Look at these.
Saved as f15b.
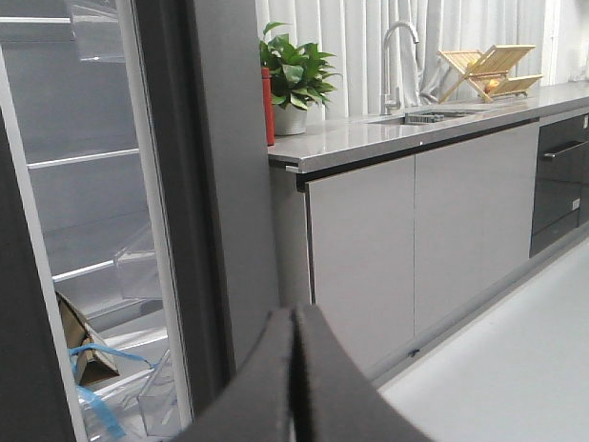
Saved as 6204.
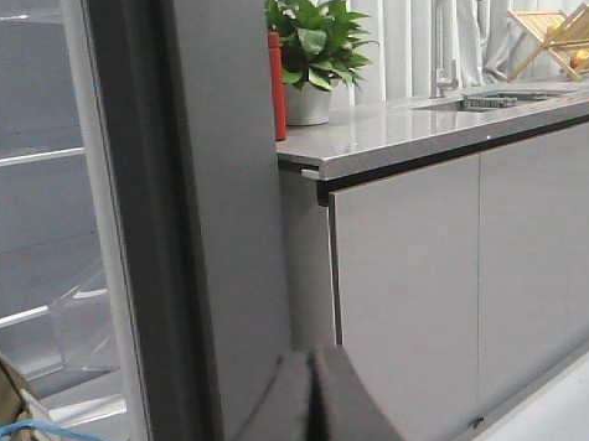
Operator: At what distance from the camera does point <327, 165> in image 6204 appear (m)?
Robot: around 1.14 m
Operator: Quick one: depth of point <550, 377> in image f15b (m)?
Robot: around 1.56 m
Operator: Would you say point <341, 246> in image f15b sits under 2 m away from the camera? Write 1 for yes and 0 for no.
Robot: 1
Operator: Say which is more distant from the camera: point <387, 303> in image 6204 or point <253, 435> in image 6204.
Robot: point <387, 303> in image 6204
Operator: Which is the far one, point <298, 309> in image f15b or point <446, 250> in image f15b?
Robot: point <446, 250> in image f15b
